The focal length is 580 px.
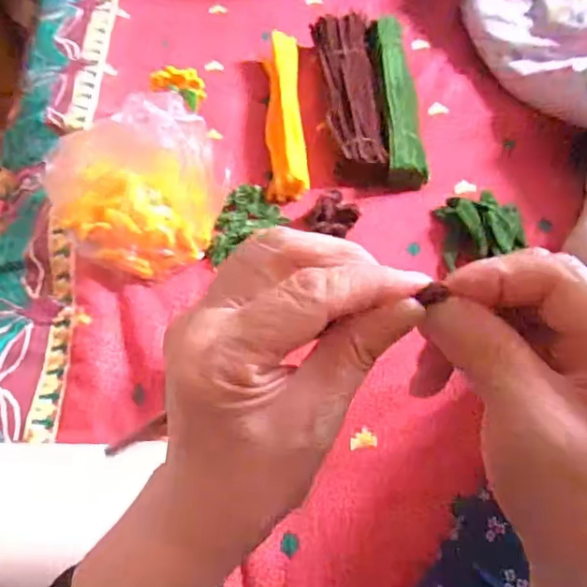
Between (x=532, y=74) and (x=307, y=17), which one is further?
(x=307, y=17)

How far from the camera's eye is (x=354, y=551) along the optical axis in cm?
51.5

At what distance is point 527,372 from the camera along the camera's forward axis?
0.191 metres

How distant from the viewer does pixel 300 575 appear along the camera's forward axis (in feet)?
1.686

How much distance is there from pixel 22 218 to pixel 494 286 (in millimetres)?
667

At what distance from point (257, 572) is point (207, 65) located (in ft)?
2.305

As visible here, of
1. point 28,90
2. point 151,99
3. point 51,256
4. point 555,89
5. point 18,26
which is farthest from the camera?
point 18,26

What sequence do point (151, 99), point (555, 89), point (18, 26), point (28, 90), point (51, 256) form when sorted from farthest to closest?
1. point (18, 26)
2. point (28, 90)
3. point (555, 89)
4. point (51, 256)
5. point (151, 99)

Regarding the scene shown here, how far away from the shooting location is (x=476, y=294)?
19.7cm

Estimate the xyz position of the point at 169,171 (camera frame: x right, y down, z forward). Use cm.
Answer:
(-12.4, -12.1, 57.8)

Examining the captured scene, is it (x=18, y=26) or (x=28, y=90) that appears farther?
(x=18, y=26)

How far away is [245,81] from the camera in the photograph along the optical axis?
0.864m

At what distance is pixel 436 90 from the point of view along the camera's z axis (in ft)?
2.725

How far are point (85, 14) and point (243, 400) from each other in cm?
92.1

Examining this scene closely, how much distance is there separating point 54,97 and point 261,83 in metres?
0.295

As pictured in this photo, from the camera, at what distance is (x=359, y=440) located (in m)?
0.568

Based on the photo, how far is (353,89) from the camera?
78.2 centimetres

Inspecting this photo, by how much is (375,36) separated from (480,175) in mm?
254

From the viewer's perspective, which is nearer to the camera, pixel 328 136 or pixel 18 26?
pixel 328 136

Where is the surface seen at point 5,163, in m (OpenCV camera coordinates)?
(-0.410, -0.185, 0.813)

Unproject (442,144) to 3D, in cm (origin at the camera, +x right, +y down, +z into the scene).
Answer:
(19.8, -19.8, 78.4)

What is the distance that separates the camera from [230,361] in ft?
0.597
